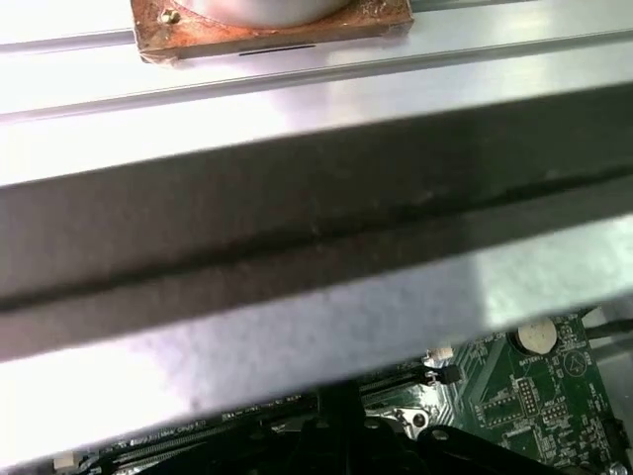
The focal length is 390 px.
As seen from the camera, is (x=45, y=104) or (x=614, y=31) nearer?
(x=45, y=104)

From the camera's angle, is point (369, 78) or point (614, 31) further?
point (614, 31)

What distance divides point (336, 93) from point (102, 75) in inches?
4.98

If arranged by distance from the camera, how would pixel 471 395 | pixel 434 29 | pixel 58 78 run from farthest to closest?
1. pixel 434 29
2. pixel 58 78
3. pixel 471 395

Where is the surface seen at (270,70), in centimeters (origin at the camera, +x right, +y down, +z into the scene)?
(-2.5, -9.6, 22.1)

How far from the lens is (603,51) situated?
0.257m

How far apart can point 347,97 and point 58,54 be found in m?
0.156

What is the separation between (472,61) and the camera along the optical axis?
0.792ft

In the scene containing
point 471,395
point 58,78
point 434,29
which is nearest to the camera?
point 471,395

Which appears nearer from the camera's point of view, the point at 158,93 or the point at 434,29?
the point at 158,93

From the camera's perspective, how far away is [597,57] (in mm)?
255

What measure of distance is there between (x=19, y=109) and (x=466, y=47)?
0.254 meters

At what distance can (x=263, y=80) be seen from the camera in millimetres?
219

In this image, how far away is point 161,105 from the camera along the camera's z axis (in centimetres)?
20.8

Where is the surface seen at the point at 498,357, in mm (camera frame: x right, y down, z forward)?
(87, 55, 185)

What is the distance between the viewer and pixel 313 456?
0.087 m

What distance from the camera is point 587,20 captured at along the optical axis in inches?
10.26

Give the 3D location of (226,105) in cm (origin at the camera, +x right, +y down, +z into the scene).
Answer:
(-4.8, -7.4, 21.3)

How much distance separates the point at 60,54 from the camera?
20.5 centimetres

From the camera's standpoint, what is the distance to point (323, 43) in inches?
9.03

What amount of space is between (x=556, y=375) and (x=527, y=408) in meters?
0.022

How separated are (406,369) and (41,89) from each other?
0.228 meters

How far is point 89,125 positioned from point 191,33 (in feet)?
0.238
